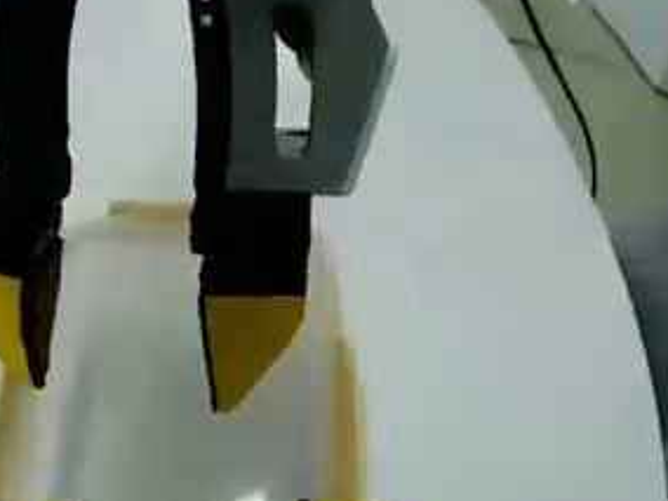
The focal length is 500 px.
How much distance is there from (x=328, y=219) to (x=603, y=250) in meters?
0.19

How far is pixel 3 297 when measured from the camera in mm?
94

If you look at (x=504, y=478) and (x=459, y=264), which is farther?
(x=459, y=264)

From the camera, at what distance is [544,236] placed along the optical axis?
30.1 cm

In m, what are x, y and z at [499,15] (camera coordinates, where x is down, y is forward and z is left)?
(-1.100, 2.134, -0.865)

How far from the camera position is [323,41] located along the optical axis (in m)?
0.08

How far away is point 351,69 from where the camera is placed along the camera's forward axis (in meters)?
0.08

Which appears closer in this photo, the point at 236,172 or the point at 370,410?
the point at 236,172

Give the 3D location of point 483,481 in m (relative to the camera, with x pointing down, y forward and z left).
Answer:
(0.104, 0.212, -0.077)

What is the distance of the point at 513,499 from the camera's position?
20.9 cm

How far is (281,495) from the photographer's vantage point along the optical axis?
0.20 meters

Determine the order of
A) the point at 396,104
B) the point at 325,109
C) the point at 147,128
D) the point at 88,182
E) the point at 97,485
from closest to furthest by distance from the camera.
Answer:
the point at 325,109 → the point at 97,485 → the point at 88,182 → the point at 147,128 → the point at 396,104

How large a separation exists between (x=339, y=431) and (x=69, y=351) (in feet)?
0.44

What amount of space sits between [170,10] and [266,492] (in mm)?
387

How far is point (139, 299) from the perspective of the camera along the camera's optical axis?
0.765ft

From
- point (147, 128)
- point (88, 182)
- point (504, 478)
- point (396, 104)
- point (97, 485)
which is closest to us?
point (97, 485)

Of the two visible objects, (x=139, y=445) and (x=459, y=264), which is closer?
(x=139, y=445)

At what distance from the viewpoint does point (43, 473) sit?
176 millimetres

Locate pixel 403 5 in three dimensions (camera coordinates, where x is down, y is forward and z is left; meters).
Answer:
(-0.232, 0.442, -0.080)

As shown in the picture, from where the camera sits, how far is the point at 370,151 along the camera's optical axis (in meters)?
0.32

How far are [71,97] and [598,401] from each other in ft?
1.29

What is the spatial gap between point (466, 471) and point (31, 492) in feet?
0.65

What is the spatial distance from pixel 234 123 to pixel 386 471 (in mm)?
179
